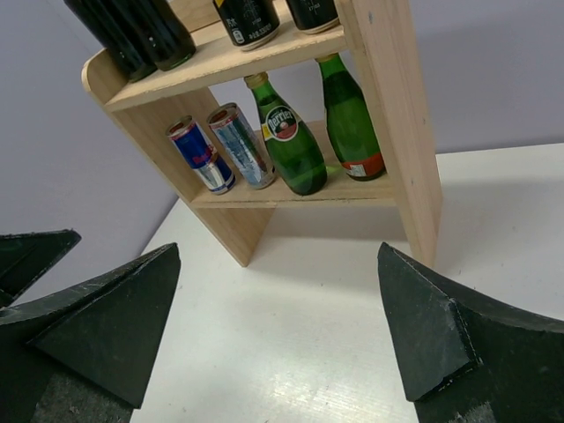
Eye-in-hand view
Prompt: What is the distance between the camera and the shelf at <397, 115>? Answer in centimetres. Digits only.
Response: 37.0

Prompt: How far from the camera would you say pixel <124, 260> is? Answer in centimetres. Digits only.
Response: 94.2

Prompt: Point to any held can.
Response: not in view

